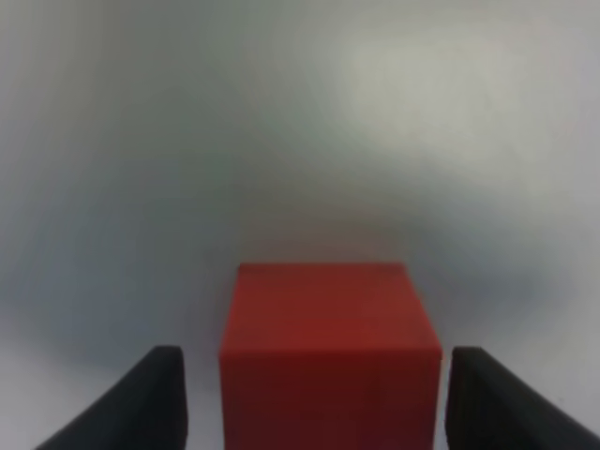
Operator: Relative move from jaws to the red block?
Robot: right by 1 millimetre, up by 16 millimetres, back by 17 millimetres
